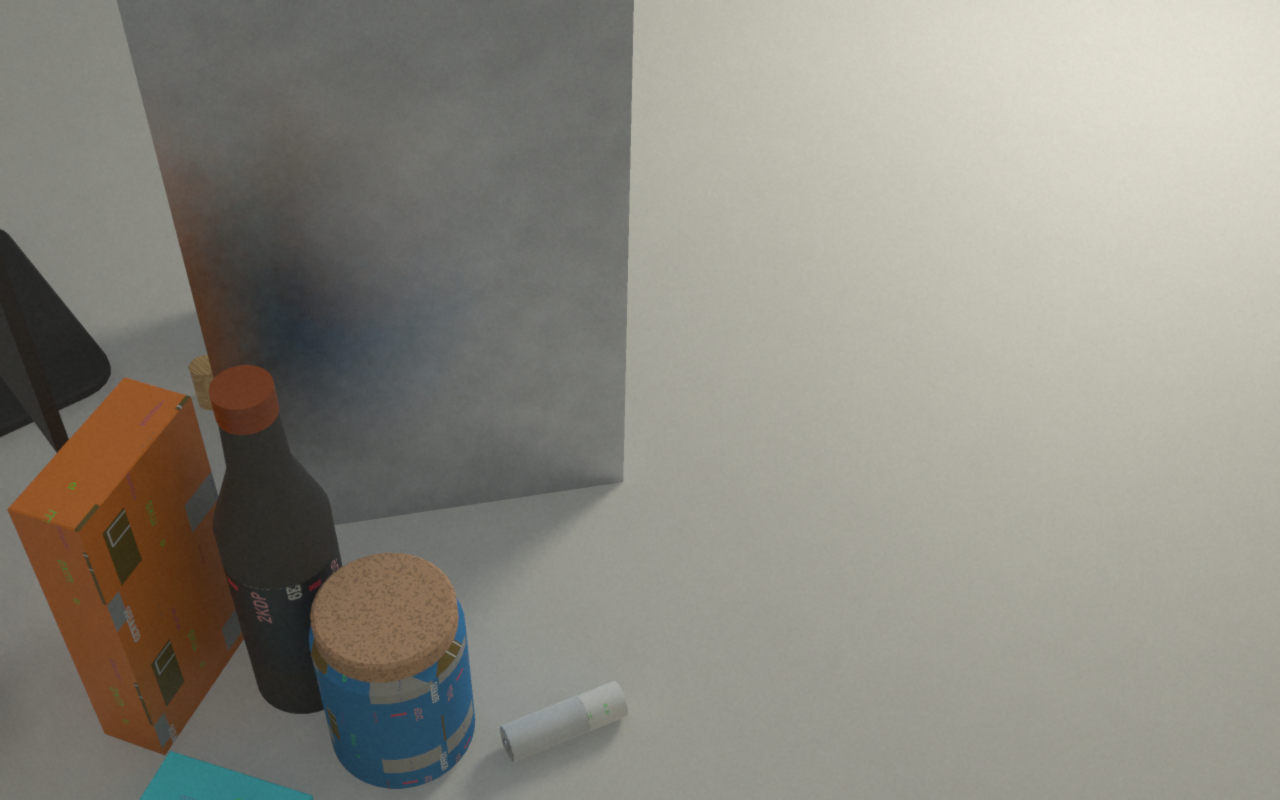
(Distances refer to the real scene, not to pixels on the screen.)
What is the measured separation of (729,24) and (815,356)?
454mm

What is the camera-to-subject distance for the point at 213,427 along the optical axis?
98.4cm

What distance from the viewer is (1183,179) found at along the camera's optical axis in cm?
121.0

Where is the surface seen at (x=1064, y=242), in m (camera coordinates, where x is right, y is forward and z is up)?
(0.334, 1.147, 0.124)

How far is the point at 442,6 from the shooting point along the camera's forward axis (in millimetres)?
690

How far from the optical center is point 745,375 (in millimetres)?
1032

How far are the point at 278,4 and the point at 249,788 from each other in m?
0.400

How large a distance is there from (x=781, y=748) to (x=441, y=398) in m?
0.283

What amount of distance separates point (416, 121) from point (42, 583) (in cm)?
29.3

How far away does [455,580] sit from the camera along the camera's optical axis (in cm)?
89.8

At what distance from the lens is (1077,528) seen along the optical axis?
939 mm

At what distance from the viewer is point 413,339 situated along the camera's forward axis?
0.832 m

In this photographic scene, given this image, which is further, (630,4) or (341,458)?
(341,458)

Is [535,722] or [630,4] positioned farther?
[535,722]

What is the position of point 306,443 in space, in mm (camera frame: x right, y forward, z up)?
(-199, 871, -26)

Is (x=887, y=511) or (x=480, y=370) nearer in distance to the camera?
(x=480, y=370)

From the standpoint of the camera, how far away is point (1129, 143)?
4.084 ft

